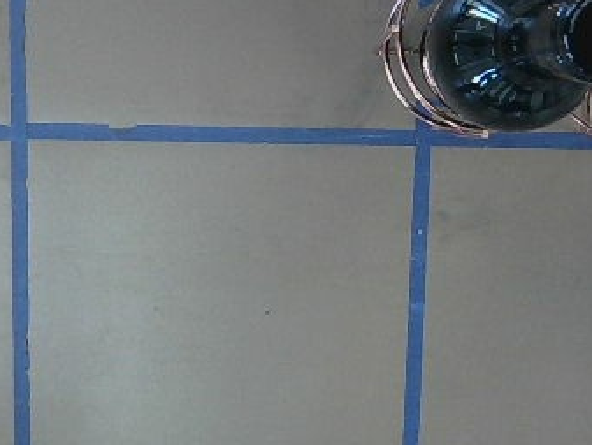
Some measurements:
Question: I'm trying to figure out if the spot at pixel (x=229, y=245) or the spot at pixel (x=548, y=99) is closer to the camera. Which?
Answer: spot at pixel (x=548, y=99)

Question: How far is the spot at pixel (x=341, y=347) from where the picture was taken, in cm? Leave out the unit.
Answer: 50.7

Question: How far is the spot at pixel (x=95, y=153) from me, looking through this camera, in cm? Leave out the unit.
Answer: 49.4

Question: What's the camera depth reading for the spot at pixel (x=332, y=440), in cm? Leave out the unit.
Answer: 51.5

Question: How far does the camera sit from the spot at pixel (x=536, y=342), in cm? Leave out the unit.
Answer: 50.4

Question: Tell me the distance from the viewpoint to the spot at pixel (x=204, y=264). Give it in cm. Leave out the unit.
Answer: 50.2

